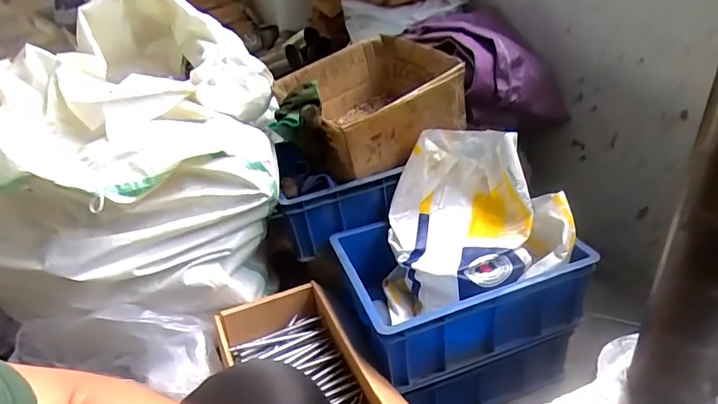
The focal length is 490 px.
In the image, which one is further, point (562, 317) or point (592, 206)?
point (592, 206)

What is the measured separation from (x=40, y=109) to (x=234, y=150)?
0.314 meters

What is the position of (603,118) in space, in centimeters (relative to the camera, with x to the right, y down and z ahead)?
(56.4, -19.0, 111.7)

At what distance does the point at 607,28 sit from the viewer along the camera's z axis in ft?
3.394

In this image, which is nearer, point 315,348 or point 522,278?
point 522,278

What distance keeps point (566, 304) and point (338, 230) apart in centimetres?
44.0

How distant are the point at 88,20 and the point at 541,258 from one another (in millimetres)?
939

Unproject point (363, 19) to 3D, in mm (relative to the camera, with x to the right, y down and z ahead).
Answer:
(12, -485, 1327)

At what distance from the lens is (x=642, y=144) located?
1.076 meters

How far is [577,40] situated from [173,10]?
90.0cm

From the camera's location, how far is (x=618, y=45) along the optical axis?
3.496 feet

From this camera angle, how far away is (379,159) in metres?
0.918

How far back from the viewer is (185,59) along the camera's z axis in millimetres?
1077

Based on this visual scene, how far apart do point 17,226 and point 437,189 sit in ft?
2.369

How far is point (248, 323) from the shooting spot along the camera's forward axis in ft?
2.916

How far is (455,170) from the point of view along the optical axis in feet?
3.086

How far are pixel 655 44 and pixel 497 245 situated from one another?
1.821ft

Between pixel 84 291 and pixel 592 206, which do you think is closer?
pixel 84 291

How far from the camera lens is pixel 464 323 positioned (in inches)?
29.65

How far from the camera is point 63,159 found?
72.6 centimetres

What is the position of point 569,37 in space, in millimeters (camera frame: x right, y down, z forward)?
(511, -396, 1185)

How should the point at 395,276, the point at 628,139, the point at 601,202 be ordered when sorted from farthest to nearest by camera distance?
1. the point at 601,202
2. the point at 628,139
3. the point at 395,276

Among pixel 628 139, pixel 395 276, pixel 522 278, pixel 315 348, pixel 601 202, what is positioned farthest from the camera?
pixel 601 202
